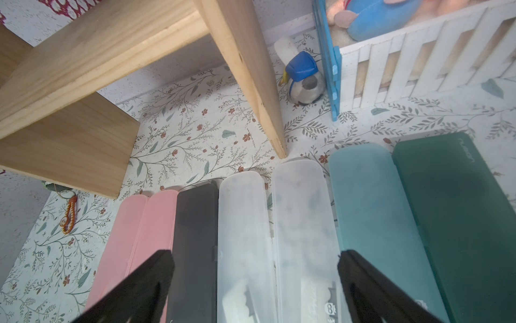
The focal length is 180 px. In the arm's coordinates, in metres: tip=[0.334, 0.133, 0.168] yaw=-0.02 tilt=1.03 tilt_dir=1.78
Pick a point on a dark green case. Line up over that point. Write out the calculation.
Dark green case: at (465, 216)
Going straight down, the gripper lands at: (302, 266)
Gap right in the image ≈ 0.163 m
Gap up in the image ≈ 0.039 m
Image right, in the arm's axes = (cos(yaw), sin(yaw)) = (cos(-0.02), sin(-0.02)) = (1.000, -0.020)
Image up, in the arm's axes = (-sin(yaw), cos(yaw)) = (0.020, 1.000)
Move = gap right · image right + gap up · image up = 0.163 · (1.000, -0.020) + 0.039 · (0.020, 1.000) = (0.164, 0.036) m
Goal = tip + move = (0.334, 0.133) + (0.164, 0.036) = (0.498, 0.169) m
Length of the move = √(0.164² + 0.036²) = 0.168 m
Lined up to begin with (within 0.02 m)? 0.168 ≥ 0.02, so no
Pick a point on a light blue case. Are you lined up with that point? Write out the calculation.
Light blue case: at (377, 229)
Going straight down, the gripper lands at: (302, 266)
Gap right in the image ≈ 0.090 m
Gap up in the image ≈ 0.035 m
Image right, in the arm's axes = (cos(yaw), sin(yaw)) = (cos(-0.02), sin(-0.02)) = (1.000, -0.020)
Image up, in the arm's axes = (-sin(yaw), cos(yaw)) = (0.020, 1.000)
Move = gap right · image right + gap up · image up = 0.090 · (1.000, -0.020) + 0.035 · (0.020, 1.000) = (0.091, 0.033) m
Goal = tip + move = (0.334, 0.133) + (0.091, 0.033) = (0.425, 0.166) m
Length of the move = √(0.091² + 0.033²) = 0.097 m
Lined up (within 0.02 m)? 0.097 ≥ 0.02, so no
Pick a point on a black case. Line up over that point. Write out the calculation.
Black case: at (192, 292)
Going straight down, the gripper lands at: (302, 266)
Gap right in the image ≈ -0.144 m
Gap up in the image ≈ -0.028 m
Image right, in the arm's axes = (cos(yaw), sin(yaw)) = (cos(-0.02), sin(-0.02)) = (1.000, -0.020)
Image up, in the arm's axes = (-sin(yaw), cos(yaw)) = (0.020, 1.000)
Move = gap right · image right + gap up · image up = -0.144 · (1.000, -0.020) + (-0.028) · (0.020, 1.000) = (-0.145, -0.025) m
Goal = tip + move = (0.334, 0.133) + (-0.145, -0.025) = (0.189, 0.108) m
Length of the move = √((-0.145)² + (-0.025)²) = 0.147 m
Lined up to begin with (within 0.02 m)? 0.147 ≥ 0.02, so no
